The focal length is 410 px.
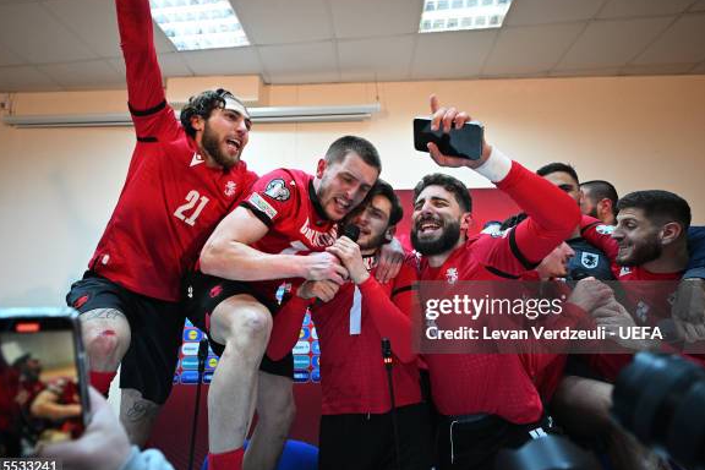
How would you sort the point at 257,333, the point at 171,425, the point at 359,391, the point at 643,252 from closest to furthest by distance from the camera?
1. the point at 257,333
2. the point at 359,391
3. the point at 643,252
4. the point at 171,425

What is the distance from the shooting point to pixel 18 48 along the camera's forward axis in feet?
11.9

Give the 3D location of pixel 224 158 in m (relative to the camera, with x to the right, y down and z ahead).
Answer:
(-0.56, -0.33, 1.78)

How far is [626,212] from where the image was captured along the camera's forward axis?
6.71ft

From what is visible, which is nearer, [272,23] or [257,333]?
[257,333]

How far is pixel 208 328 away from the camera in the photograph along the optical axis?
1472 mm

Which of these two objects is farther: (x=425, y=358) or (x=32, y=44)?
(x=32, y=44)

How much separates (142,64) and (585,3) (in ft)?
10.6

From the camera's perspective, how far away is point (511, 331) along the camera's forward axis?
65.6 inches

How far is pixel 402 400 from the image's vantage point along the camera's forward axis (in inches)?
63.8

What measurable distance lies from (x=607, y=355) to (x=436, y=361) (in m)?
0.76

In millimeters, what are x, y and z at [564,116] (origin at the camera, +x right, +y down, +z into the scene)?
(2017, -1123, 3972)

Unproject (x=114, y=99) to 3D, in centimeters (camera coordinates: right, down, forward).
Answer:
(-245, -139, 420)

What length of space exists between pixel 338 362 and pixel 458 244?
748 mm

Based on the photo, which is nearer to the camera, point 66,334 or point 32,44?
point 66,334

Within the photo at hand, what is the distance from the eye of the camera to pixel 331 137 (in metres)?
3.94

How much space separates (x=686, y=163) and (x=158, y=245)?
449 cm

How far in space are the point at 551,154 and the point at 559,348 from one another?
2.60 metres

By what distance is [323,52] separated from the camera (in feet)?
12.0

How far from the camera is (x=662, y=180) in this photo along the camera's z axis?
3.82 metres

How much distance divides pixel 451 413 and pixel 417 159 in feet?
8.79

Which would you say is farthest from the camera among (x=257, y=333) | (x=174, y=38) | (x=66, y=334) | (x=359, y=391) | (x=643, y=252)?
(x=174, y=38)

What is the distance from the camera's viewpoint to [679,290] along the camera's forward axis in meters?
1.70
